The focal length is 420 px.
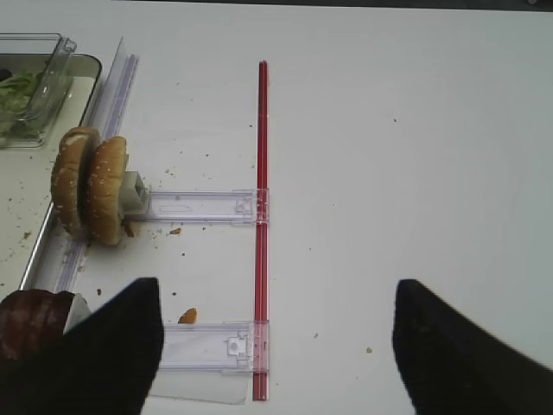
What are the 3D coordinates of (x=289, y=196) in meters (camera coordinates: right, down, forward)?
(0.010, 0.002, 0.418)

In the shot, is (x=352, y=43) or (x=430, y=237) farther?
(x=352, y=43)

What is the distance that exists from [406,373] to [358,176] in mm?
338

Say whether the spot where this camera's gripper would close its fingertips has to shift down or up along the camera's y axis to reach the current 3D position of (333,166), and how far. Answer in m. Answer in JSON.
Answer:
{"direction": "up", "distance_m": 0.063}

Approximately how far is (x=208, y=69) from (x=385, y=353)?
38.6 cm

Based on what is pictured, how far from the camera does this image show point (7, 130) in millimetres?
433

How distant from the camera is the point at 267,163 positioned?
443mm

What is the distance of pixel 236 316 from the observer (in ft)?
1.128

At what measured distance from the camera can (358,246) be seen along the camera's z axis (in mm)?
387

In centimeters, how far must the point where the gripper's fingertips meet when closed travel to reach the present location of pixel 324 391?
22.7

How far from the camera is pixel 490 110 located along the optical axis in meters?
0.505

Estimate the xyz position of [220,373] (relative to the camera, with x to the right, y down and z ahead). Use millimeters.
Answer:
(-43, 134, 317)

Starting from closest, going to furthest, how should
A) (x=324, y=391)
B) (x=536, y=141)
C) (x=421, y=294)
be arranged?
1. (x=421, y=294)
2. (x=324, y=391)
3. (x=536, y=141)

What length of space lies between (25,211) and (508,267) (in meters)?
0.444

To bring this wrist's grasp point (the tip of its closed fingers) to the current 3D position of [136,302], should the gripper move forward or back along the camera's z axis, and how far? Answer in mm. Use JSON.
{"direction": "back", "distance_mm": 19}

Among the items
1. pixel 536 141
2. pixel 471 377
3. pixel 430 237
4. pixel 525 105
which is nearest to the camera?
pixel 471 377

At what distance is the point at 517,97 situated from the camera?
521 millimetres

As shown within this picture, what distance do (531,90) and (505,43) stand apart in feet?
0.325

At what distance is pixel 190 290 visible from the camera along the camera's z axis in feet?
1.166

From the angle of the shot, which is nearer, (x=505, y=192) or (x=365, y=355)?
(x=365, y=355)

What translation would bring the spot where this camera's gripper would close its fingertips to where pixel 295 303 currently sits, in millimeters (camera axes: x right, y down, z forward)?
(14, 58, 234)

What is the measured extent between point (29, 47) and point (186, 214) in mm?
284

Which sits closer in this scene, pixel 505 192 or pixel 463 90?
pixel 505 192

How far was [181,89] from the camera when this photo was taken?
50.8 cm

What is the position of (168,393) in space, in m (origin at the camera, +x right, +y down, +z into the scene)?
(-0.080, 0.144, 0.308)

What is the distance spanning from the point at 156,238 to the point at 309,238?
0.459 ft

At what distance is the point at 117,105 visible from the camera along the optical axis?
1.589 feet
